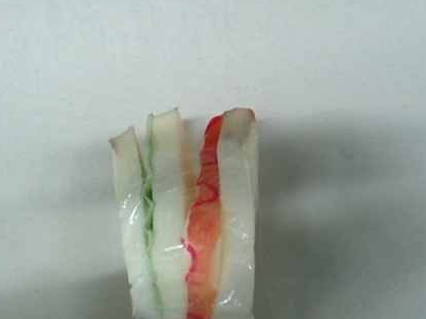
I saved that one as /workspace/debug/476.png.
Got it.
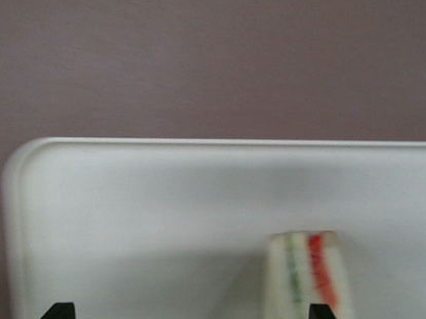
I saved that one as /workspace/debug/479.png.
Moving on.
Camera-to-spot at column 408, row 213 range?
296 millimeters
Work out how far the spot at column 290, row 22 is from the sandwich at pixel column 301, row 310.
193 millimeters
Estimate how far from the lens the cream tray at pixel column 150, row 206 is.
284 millimeters
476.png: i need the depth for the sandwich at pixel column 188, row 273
118 millimeters
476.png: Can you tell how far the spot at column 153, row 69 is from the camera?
187 millimeters
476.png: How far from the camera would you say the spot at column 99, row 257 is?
198 millimeters
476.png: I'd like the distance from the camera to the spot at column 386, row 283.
211 millimeters
